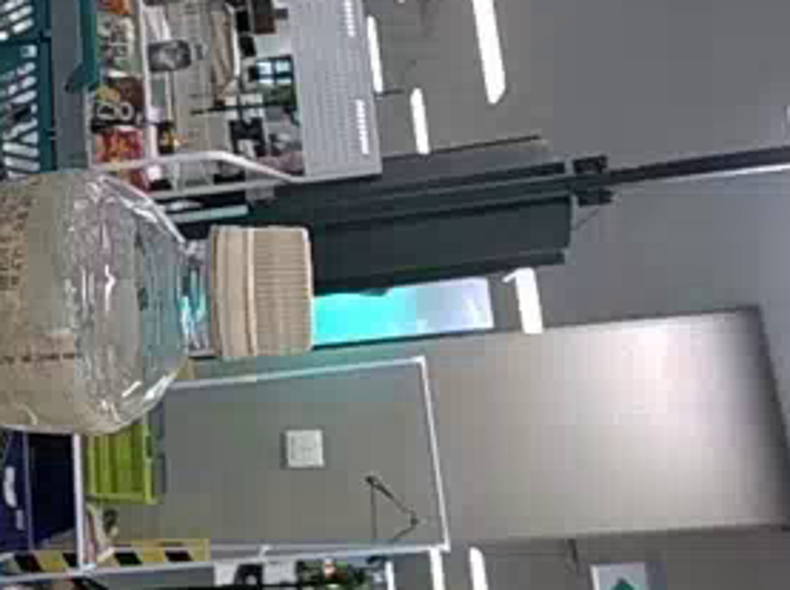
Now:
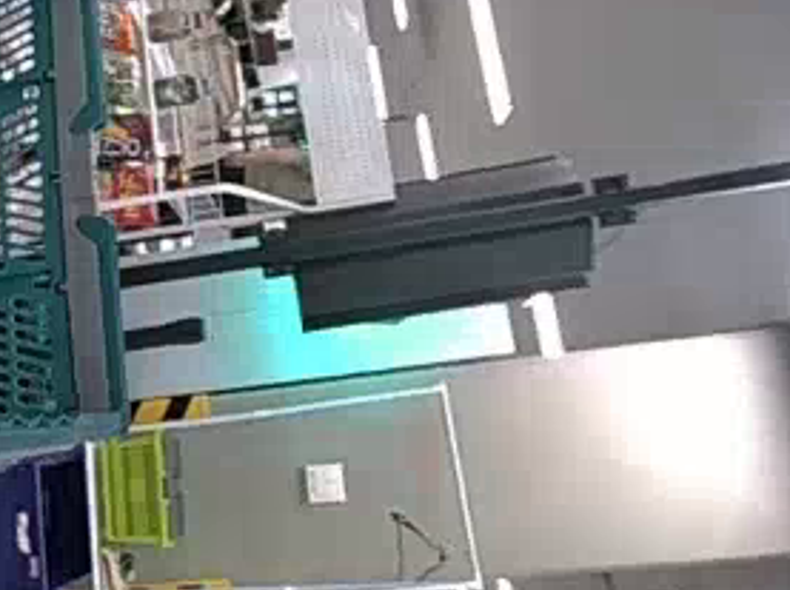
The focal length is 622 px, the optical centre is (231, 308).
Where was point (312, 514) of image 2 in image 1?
[290, 477]
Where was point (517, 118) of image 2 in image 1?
[511, 97]
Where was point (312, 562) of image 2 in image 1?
[289, 524]
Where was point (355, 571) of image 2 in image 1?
[329, 532]
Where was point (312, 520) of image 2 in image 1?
[290, 482]
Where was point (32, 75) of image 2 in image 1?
[29, 35]
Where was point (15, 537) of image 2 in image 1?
[2, 492]
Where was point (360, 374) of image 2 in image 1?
[345, 344]
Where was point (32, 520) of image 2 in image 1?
[19, 476]
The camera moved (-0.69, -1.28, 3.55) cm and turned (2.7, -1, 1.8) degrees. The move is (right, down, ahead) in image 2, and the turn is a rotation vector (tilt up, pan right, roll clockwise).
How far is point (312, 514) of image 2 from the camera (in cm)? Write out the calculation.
Same point in image 1: (290, 477)
Lens distortion: small
Corrected for the turn = (290, 477) rotated by (-2.7, 1, -1.8) degrees = (308, 507)
Shift in y = 507 - 514 = -7 px, too small to triangulate
Depth by eye ≈ 208.7 cm
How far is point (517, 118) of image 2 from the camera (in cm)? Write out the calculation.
Same point in image 1: (511, 97)
Lens distortion: small
Corrected for the turn = (511, 97) rotated by (-2.7, 1, -1.8) degrees = (514, 119)
Shift in x = 514 - 517 = -3 px, too small to triangulate
Depth by eye ≈ 400.9 cm
